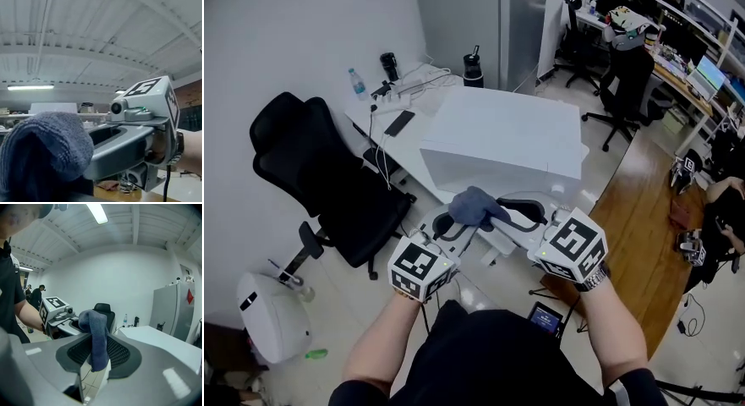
hey which is further back, pixel column 112, row 63 or pixel column 65, row 91
Use a full sentence. -> Between pixel column 112, row 63 and pixel column 65, row 91, the more distant from the lens is pixel column 65, row 91.
what is distance between pixel column 129, row 126 and pixel column 112, row 63
Tell me briefly. -> Straight-line distance, pixel column 129, row 126 to pixel column 112, row 63: 10.1ft.
Can you see whether pixel column 82, row 60 or pixel column 130, row 147 is farther from the camera? Use a full sentence. -> Comparing how far pixel column 82, row 60 and pixel column 130, row 147 are from the camera, the farther is pixel column 82, row 60.
Give me the range from the camera to pixel column 18, row 140. Use a full sentence. -> Judging by eye, pixel column 18, row 140 is 0.2ft from the camera.
Nearer to camera: pixel column 129, row 126, or pixel column 20, row 114? Use a full sentence. -> Pixel column 129, row 126 and pixel column 20, row 114 differ in depth, and the closer of them is pixel column 129, row 126.
How far from pixel column 130, row 147 is pixel column 82, row 60? Use a full sentence. -> The direct distance between pixel column 82, row 60 and pixel column 130, row 147 works out to 10.3ft.
